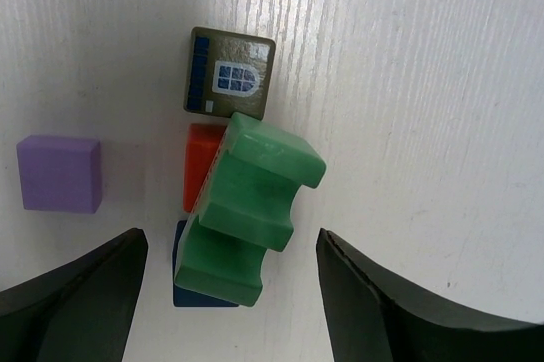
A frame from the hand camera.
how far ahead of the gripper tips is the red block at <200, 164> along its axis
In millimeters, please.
22 mm
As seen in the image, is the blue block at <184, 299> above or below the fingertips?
below
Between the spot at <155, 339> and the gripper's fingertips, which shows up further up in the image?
the gripper's fingertips
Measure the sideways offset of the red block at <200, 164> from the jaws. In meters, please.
0.012 m to the left
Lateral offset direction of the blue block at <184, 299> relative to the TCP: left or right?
left
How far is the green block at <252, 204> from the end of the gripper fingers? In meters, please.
0.026 m
